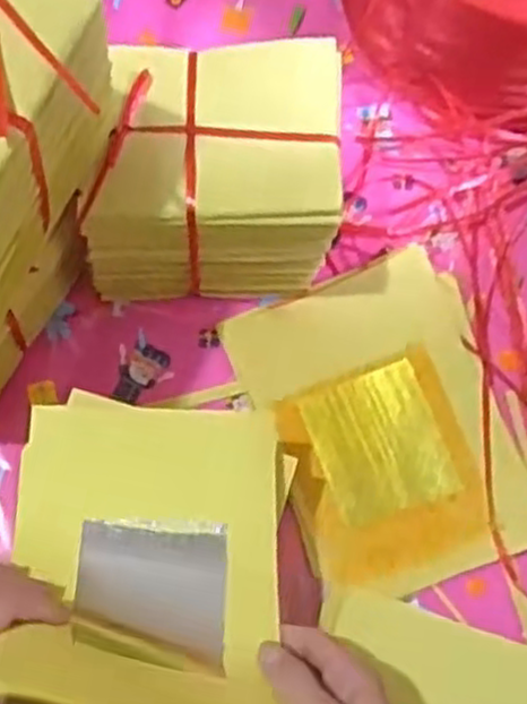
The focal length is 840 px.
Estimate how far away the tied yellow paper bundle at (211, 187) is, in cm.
58.7
